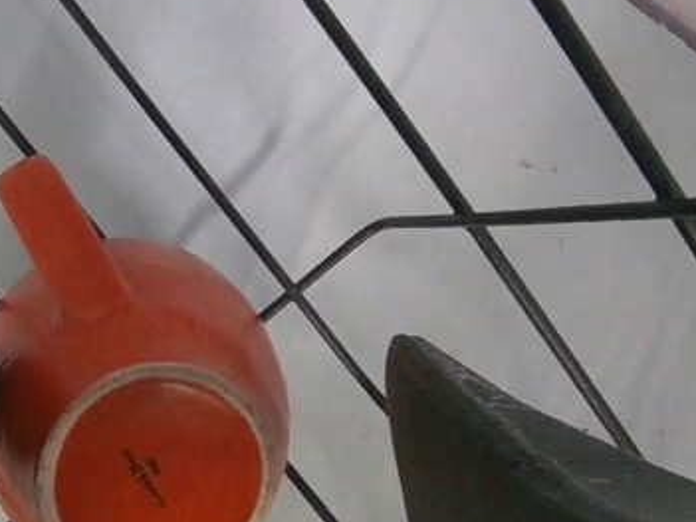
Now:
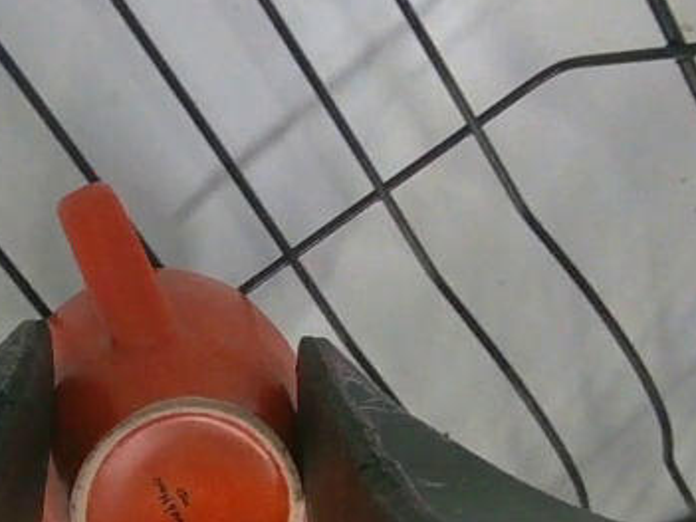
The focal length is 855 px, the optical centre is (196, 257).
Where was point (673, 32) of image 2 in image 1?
[459, 205]
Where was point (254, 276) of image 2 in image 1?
hidden
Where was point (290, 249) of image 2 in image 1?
hidden
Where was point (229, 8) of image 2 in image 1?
hidden
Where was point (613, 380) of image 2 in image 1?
out of view
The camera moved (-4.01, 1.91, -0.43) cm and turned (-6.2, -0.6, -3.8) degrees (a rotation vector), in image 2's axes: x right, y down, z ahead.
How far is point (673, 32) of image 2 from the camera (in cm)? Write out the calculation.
In image 1: (459, 205)
Lens distortion: small
With the camera's turn undone = (459, 205) rotated by (6.2, 0.6, 3.8) degrees = (478, 129)
Disparity in x = 478 - 673 = -195 px
Pixels from centre = 478 - 196 = 282 px
Depth = (focal length · move right - pixels from centre · move ahead) / disparity = (855 · (-4.01) - 282 · (-0.43)) / (-195) = (-3428.55 - (-121.26)) / (-195) = -3307.29 / (-195) = 17.0 cm
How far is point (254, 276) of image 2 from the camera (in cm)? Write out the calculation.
In image 1: hidden, so can't triangulate
Depth ≈ 22.0 cm
